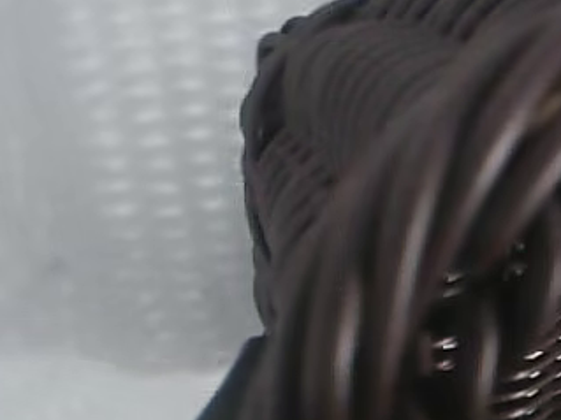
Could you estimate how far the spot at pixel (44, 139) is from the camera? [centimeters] 21.2 cm
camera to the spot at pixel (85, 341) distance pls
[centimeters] 23.4 cm
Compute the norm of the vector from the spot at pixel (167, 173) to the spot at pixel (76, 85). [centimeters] 3.1 cm
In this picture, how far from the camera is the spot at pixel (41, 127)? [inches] 8.3 in
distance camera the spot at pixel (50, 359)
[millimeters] 233 mm
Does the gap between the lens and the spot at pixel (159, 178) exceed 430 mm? Nope
